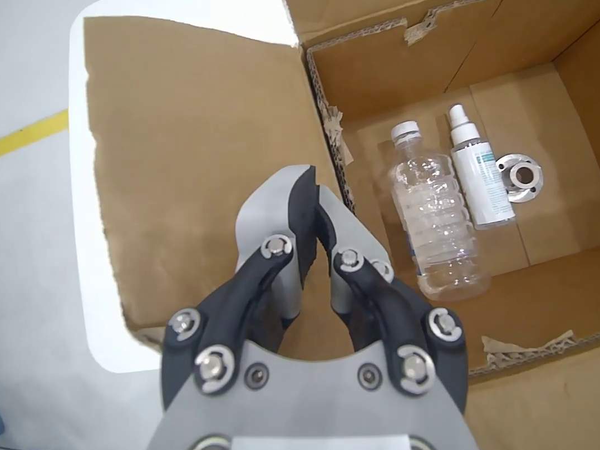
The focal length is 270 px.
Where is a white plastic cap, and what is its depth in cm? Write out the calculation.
Location: (404, 128)
Edges: (391, 135), (418, 126)
Apparent size = sqrt((418 - 391)^2 + (135 - 126)^2) = 28 px
Physical size: about 3.0 cm
Distance = focal length * physical size / apparent size = 270 * 3.0 / 28 = 28.9 cm
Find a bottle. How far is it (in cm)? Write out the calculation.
Location: (426, 189)
Edges: (404, 122), (458, 298)
Apparent size = sqrt((458 - 404)^2 + (298 - 122)^2) = 184 px
Physical size: about 18.3 cm
Distance = focal length * physical size / apparent size = 270 * 18.3 / 184 = 26.9 cm
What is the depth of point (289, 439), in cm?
4.7
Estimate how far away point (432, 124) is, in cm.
32.6
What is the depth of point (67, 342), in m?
1.021
